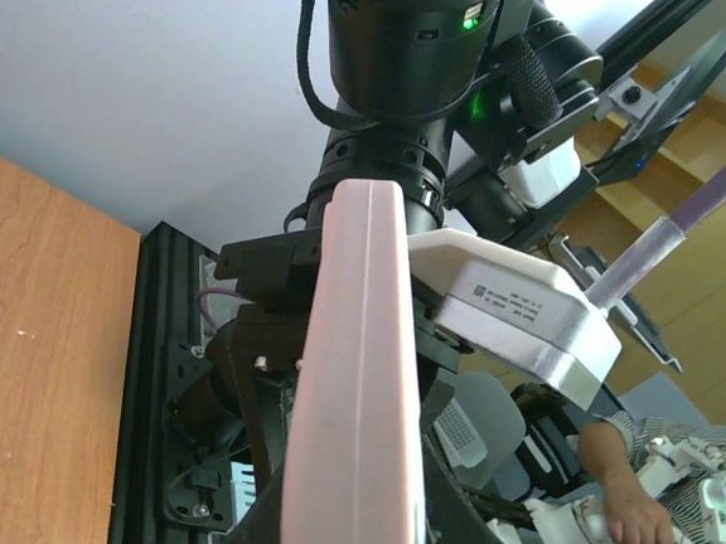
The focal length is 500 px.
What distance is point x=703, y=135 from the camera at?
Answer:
The depth is 315 centimeters.
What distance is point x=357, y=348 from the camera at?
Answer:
The depth is 7 centimeters.
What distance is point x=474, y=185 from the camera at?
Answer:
The depth is 49 centimeters.
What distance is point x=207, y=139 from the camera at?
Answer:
The depth is 62 centimeters.
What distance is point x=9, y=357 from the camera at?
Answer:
The depth is 38 centimeters.
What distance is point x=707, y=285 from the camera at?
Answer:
The depth is 274 centimeters.
